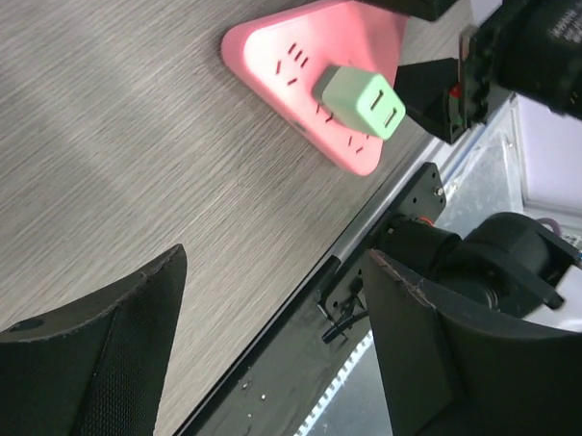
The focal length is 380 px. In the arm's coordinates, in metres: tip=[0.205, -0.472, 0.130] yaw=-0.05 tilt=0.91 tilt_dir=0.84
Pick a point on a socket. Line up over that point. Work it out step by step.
Socket: pixel (294, 61)
Where the gripper would land: (164, 206)
Gap right in the picture ≈ 0.071 m
Gap up in the picture ≈ 0.087 m
Picture right, in the arm's axes = (cos(yaw), sin(yaw)) = (cos(-0.05), sin(-0.05)) = (0.999, -0.050)
Picture up, in the arm's axes = (-sin(yaw), cos(yaw)) = (0.050, 0.999)
Move = gap right × picture right + gap up × picture up = 0.071 × (0.999, -0.050) + 0.087 × (0.050, 0.999) = (0.075, 0.083) m
New position = tip + move = (0.205, -0.472) + (0.075, 0.083) = (0.280, -0.389) m
Distance to move = √(0.075² + 0.083²) = 0.112 m
Already lined up (within 0.02 m)? 0.112 ≥ 0.02, so no
